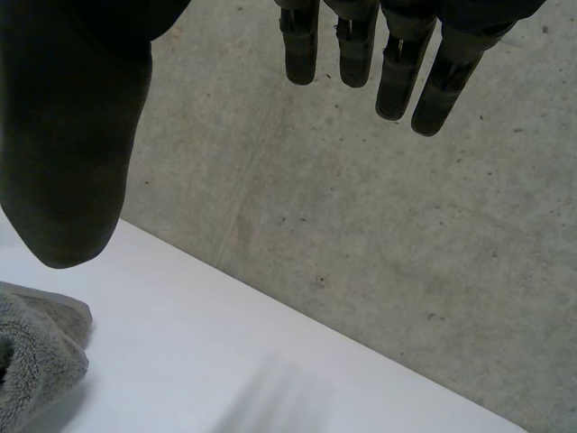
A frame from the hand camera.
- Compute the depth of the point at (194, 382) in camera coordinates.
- Approximately 43.1 centimeters.
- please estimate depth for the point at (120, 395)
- Approximately 38.1 centimeters.
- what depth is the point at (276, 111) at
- Approximately 66.7 centimeters.
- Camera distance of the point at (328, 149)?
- Approximately 64.8 centimeters.
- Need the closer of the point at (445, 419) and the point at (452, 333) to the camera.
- The point at (445, 419).
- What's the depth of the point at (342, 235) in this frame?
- Approximately 65.8 centimeters.
